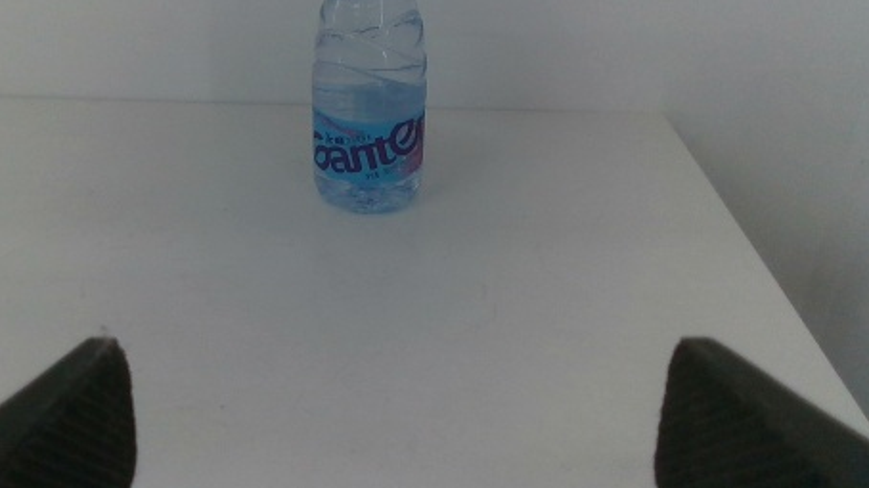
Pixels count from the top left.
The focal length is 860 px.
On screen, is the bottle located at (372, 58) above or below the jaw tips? above
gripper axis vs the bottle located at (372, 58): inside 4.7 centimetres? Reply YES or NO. YES
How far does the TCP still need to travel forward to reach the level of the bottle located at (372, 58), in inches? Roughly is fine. 14 inches
